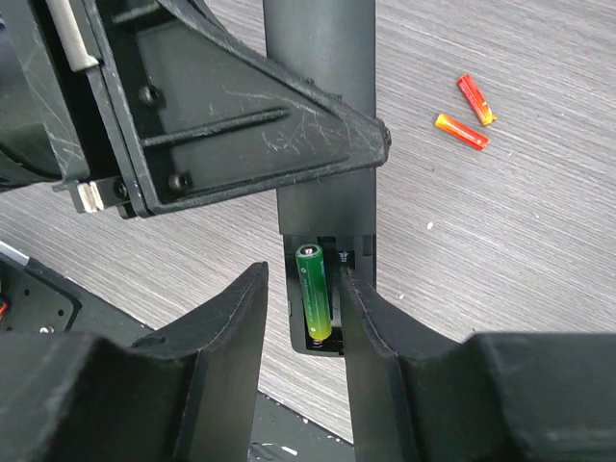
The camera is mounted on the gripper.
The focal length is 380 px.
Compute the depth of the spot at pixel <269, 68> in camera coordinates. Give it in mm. 120
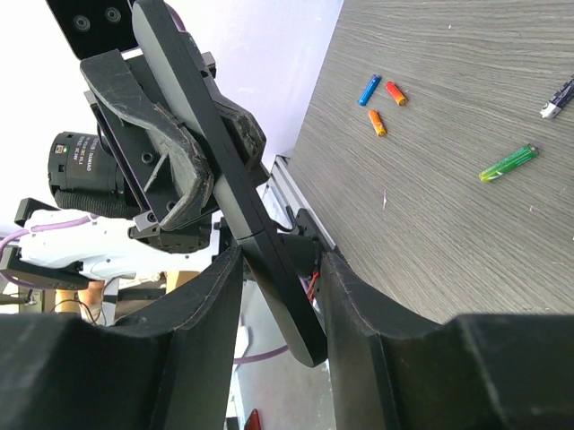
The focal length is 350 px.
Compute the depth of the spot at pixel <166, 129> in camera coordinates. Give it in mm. 137
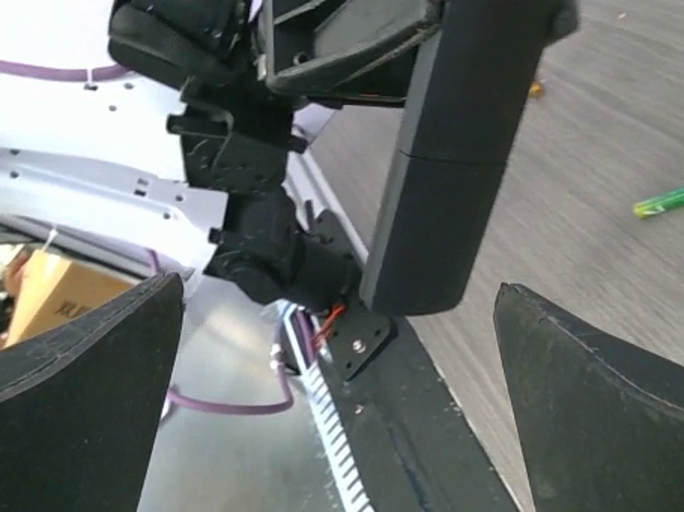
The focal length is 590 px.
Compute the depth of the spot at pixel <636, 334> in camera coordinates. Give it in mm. 339
